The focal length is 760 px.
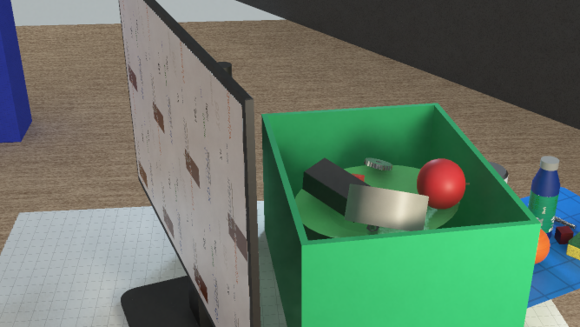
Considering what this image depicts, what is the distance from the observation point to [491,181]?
1050 millimetres

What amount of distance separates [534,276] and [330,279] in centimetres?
44.8

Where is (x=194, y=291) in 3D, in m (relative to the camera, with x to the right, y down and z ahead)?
(-0.135, 0.181, 1.076)

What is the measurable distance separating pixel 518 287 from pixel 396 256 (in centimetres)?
18.0

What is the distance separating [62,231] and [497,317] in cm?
76.3

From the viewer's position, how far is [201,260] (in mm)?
946

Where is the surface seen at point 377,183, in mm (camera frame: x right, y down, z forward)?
(139, 32, 1204)

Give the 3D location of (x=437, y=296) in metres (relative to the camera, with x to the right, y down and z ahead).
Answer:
(0.186, 0.169, 0.954)

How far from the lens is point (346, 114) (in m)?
1.255

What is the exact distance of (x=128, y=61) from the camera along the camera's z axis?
1.184m

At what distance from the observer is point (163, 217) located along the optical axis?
1.140 m

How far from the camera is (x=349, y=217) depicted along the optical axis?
988mm

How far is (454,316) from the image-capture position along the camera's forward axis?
0.973 metres

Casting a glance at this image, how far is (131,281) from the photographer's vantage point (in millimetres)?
1205

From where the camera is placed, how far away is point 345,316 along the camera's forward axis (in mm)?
945
